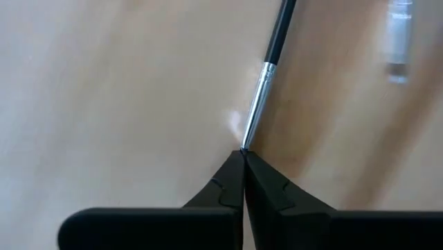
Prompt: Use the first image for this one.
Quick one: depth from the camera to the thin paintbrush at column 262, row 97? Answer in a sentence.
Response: From where the picture was taken, the thin paintbrush at column 262, row 97 is about 4.1 inches away.

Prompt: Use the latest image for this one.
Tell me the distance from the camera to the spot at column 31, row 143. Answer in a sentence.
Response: The range from the camera to the spot at column 31, row 143 is 3.8 inches.

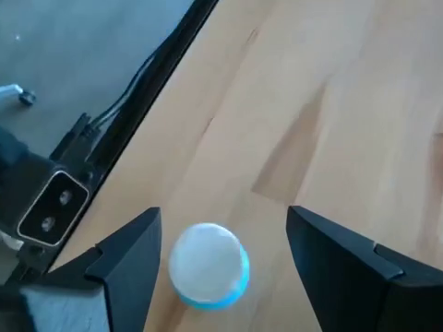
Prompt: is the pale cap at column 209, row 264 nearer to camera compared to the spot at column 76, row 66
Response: yep

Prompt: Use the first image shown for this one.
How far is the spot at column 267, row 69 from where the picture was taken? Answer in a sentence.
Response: The estimated depth of the spot at column 267, row 69 from the camera is 4.1 inches.

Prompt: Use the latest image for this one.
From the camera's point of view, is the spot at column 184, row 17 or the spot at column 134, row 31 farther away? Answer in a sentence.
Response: Of the spot at column 134, row 31 and the spot at column 184, row 17, the more remote from the camera is the spot at column 134, row 31.

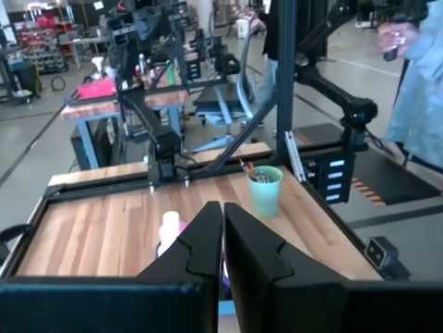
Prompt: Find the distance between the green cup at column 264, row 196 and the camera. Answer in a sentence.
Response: The scene depth at the green cup at column 264, row 196 is 27.4 inches.

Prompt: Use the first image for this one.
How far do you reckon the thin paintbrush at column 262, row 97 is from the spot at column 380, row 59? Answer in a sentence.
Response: The thin paintbrush at column 262, row 97 and the spot at column 380, row 59 sit about 2.4 inches from each other.

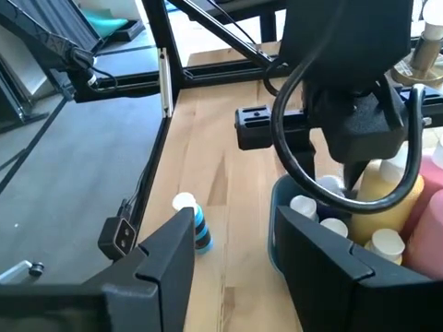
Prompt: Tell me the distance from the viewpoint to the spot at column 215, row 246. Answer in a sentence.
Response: The spot at column 215, row 246 sits 16.4 inches from the camera.

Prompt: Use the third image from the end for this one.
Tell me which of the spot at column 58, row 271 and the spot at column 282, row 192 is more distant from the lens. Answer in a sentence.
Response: Ranking the spot at column 58, row 271 and the spot at column 282, row 192 by depth, the farther comes out as the spot at column 282, row 192.

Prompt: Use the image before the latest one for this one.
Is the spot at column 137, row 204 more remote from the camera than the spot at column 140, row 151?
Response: nope

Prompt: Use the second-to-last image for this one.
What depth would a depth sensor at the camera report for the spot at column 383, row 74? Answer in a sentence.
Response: The scene depth at the spot at column 383, row 74 is 163.6 inches.

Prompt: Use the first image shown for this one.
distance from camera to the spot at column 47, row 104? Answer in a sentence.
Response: The picture puts the spot at column 47, row 104 at a depth of 3.8 inches.

